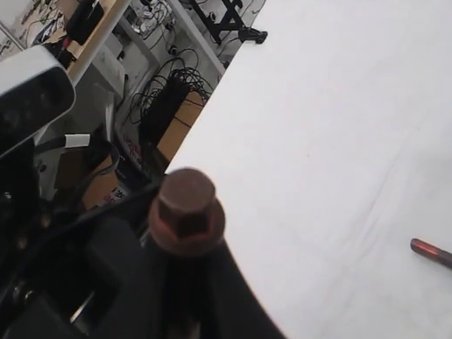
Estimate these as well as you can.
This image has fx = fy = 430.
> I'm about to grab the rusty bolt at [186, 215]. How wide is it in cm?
about 1.6cm
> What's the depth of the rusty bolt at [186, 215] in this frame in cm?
about 8.5cm
